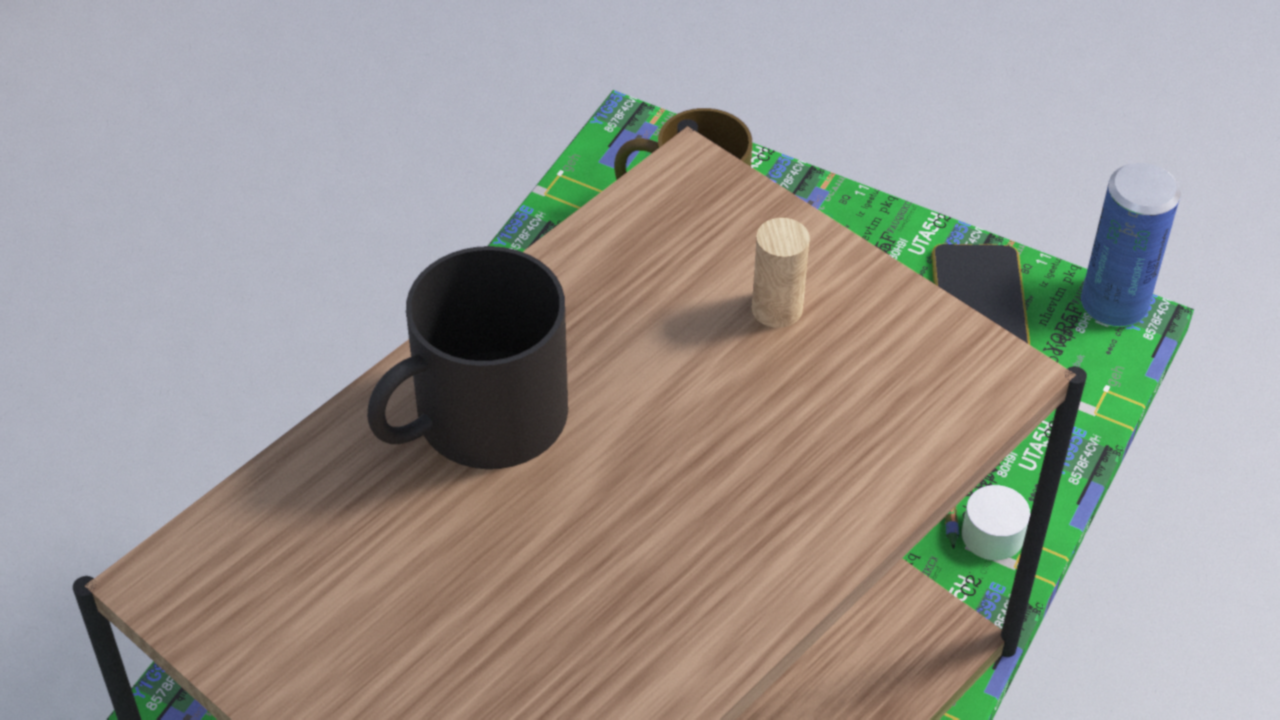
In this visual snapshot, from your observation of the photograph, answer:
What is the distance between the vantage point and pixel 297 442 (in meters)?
1.232

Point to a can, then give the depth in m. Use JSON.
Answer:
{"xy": [1130, 244], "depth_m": 1.611}

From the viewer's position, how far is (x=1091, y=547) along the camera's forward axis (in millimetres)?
2600

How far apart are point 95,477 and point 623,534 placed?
1606 mm

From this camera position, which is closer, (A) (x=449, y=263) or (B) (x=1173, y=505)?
(A) (x=449, y=263)

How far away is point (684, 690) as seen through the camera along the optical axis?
1.129 m

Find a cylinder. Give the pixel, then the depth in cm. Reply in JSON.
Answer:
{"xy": [995, 522], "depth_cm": 152.8}

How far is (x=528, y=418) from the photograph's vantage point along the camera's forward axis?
47.10 inches

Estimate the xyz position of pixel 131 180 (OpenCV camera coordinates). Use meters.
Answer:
(-0.700, -0.247, 2.986)

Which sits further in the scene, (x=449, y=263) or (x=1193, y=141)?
(x=1193, y=141)

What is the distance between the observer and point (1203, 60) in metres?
3.157

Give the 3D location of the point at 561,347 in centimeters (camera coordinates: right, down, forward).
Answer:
(-4.3, -0.7, 118.6)

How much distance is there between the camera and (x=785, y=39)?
3181mm

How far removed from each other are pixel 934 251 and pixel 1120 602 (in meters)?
0.962

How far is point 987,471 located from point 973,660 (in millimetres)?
271

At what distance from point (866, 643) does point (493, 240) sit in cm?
47.7

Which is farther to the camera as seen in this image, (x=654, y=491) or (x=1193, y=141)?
(x=1193, y=141)

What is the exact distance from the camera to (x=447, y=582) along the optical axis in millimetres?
1172

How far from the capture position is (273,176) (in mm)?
2992
